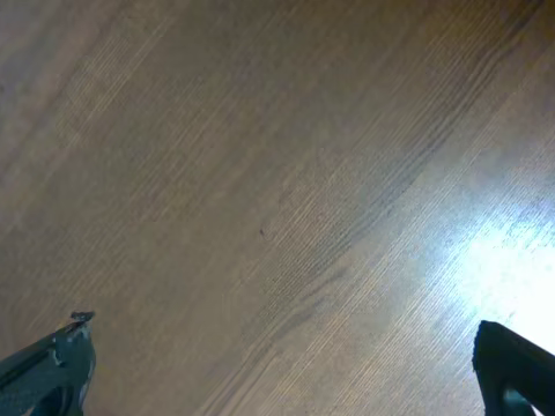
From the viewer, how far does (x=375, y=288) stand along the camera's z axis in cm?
35.3

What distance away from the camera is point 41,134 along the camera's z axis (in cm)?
35.3

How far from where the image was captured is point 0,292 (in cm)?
35.0

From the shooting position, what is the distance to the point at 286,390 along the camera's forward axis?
1.150 ft

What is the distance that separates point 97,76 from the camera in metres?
0.354

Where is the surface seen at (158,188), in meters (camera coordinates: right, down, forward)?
(-0.112, -0.018, 0.353)

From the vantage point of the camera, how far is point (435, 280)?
35.4 cm

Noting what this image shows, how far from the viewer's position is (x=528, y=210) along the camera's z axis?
0.356 m

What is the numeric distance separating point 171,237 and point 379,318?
0.688ft

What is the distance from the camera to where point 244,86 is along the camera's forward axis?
0.355 m

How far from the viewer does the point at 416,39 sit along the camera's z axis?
1.174 feet

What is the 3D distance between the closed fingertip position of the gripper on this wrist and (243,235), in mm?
260

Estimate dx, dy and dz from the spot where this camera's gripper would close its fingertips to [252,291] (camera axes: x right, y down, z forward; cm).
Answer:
(-2.2, 4.4, 25.7)

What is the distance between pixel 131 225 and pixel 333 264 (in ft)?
0.636

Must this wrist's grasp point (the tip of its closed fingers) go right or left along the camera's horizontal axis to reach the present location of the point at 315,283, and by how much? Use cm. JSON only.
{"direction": "right", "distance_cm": 3.6}

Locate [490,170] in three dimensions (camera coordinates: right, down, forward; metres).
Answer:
(0.203, -0.036, 0.356)

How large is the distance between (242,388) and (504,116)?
0.359 m

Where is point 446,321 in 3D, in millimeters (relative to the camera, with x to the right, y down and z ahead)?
(159, 107, 353)

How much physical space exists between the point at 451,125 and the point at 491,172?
0.059 meters

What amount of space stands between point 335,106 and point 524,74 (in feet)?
0.605

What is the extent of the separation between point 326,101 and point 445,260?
188 mm

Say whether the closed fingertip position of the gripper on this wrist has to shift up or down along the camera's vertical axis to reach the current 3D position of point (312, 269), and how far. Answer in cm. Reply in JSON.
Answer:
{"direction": "down", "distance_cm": 2.3}
